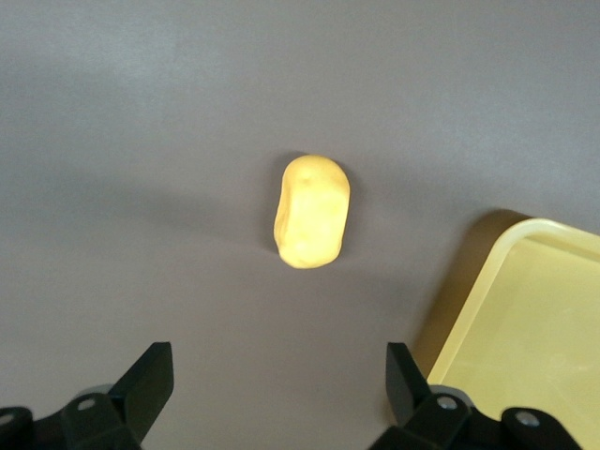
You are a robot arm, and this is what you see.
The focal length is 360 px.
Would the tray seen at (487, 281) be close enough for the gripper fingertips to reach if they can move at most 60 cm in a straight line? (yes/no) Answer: Yes.
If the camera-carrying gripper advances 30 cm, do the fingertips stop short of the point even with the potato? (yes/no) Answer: No.
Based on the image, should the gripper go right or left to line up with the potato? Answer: Right.
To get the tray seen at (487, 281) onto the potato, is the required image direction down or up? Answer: Up.
